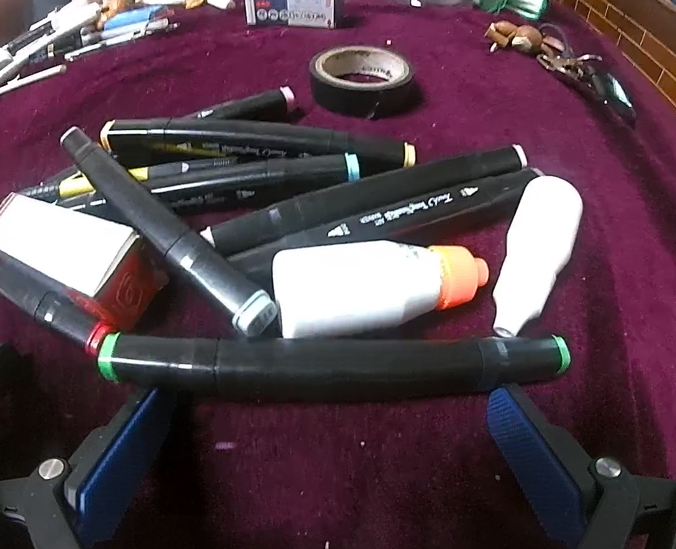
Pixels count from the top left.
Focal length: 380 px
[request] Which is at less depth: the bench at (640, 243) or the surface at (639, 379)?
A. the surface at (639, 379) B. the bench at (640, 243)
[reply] A.
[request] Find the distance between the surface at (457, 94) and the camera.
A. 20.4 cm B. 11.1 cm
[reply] A.
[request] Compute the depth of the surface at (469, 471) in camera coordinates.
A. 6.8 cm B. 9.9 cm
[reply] B.
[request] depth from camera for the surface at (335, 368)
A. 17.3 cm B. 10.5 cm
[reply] B.
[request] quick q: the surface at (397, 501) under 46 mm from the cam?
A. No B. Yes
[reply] A.
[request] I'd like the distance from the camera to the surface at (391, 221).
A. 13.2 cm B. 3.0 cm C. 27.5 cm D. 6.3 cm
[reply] A.
